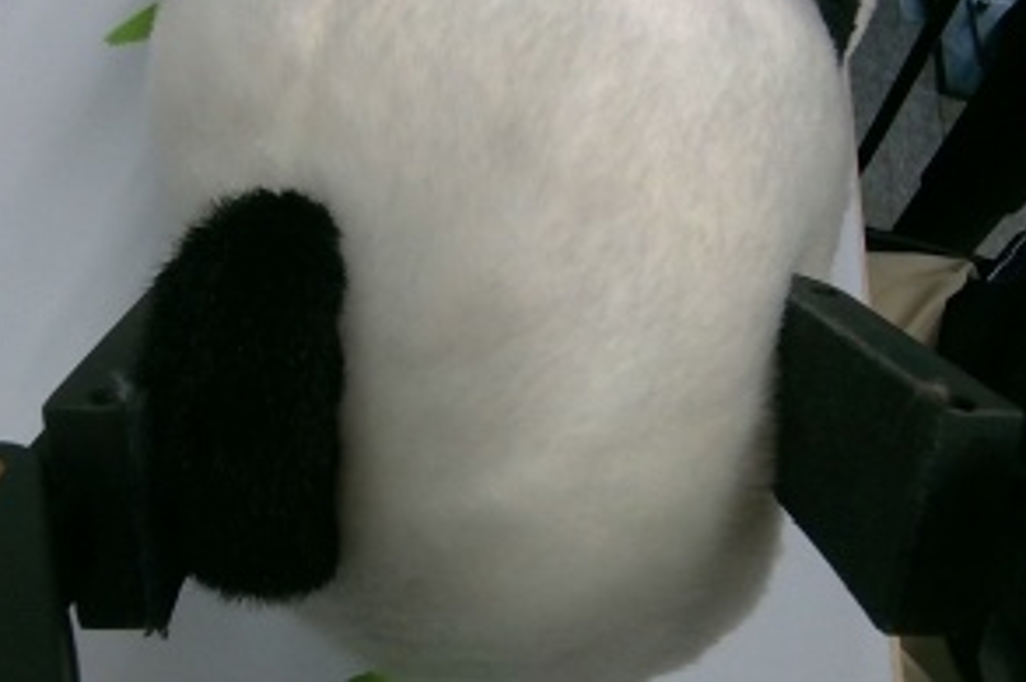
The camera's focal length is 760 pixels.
Question: Which way should I push the panda to get it closer to the black ear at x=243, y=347: left or right, from the camera's view?
Answer: left

Question: A graduated filter darkens the photo progressively toward its bottom edge. Which of the panda or the black ear gets darkened more?
Answer: the black ear

Question: A scan reads the image's pixels row by row starting from the bottom. Which does it reach first, the panda or the black ear?
Answer: the black ear

Question: If the black ear is tapped gently on its right side as the camera sees it, so it shifts a bit, are the panda and the black ear further apart or closer together afterwards?
Answer: further apart

